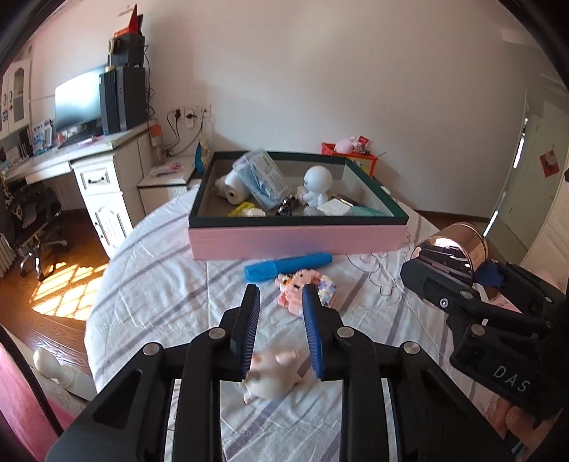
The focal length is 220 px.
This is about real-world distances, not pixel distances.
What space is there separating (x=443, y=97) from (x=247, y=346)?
6.731 ft

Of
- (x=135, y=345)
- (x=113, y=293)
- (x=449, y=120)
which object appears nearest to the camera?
(x=135, y=345)

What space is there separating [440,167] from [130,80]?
2.36 meters

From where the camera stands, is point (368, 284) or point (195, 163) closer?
point (368, 284)

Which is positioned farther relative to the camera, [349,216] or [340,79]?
[340,79]

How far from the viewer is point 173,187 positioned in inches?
39.62

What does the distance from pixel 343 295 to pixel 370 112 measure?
1.46 metres

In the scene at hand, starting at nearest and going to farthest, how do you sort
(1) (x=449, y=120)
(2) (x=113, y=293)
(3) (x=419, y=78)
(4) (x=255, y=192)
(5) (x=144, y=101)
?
(2) (x=113, y=293)
(4) (x=255, y=192)
(5) (x=144, y=101)
(3) (x=419, y=78)
(1) (x=449, y=120)

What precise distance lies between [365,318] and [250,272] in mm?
128

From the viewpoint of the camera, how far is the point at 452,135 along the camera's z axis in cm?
138.2

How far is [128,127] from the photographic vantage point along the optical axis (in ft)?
2.73

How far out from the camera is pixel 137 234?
26.3 centimetres

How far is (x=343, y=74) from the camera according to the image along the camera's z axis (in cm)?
109.4

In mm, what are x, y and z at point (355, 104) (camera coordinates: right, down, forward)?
(472, -834, 1220)

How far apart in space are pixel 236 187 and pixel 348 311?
0.23m

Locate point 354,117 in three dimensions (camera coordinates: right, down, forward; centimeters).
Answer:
(46.8, -75.7, 127.6)

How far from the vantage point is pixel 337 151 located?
4.177 ft

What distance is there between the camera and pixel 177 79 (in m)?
0.97

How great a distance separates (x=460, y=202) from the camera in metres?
1.85

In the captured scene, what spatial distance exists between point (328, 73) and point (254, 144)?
0.67 m

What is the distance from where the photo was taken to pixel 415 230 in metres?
0.34

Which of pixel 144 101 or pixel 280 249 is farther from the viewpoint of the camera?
pixel 144 101

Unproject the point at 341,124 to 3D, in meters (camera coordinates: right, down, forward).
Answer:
(0.376, -0.700, 1.300)
